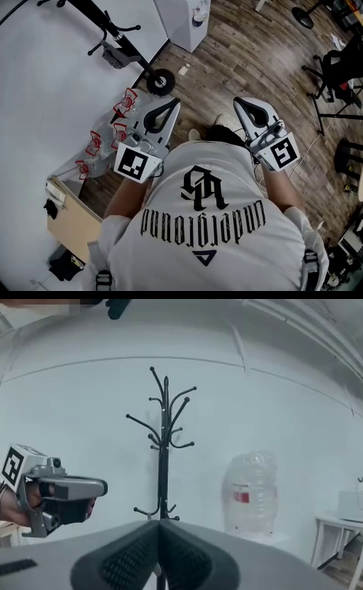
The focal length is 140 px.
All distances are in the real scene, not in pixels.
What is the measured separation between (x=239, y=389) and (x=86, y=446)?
1218 mm

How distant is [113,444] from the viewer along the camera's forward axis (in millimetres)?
809

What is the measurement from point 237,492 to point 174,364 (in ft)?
3.255

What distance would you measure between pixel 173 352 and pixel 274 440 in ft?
3.588

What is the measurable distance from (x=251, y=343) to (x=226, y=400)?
89.0 cm

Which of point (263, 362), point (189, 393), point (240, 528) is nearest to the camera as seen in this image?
point (240, 528)

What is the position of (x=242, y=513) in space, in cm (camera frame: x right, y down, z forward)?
(35.4, 37.7, 72.2)

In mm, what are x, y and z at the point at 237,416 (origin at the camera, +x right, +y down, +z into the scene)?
(420, -210, 1031)

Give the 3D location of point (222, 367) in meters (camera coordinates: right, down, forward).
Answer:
(0.359, -0.641, 1.099)

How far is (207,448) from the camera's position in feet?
3.053

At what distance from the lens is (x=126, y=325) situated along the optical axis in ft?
3.298

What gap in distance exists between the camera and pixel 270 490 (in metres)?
0.697

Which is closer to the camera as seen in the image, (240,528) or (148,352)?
(240,528)

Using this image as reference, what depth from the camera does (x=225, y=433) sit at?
981mm

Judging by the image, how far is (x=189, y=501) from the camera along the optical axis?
83.4 cm

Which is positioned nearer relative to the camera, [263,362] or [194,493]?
[194,493]

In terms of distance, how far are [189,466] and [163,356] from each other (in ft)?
2.828

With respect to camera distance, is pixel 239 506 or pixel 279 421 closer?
pixel 239 506

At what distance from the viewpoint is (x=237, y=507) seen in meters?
0.746

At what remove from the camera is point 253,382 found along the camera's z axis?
1.146 metres

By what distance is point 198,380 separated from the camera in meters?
1.020

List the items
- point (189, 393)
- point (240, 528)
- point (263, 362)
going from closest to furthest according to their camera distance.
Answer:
point (240, 528)
point (189, 393)
point (263, 362)

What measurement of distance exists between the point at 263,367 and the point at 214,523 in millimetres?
1436
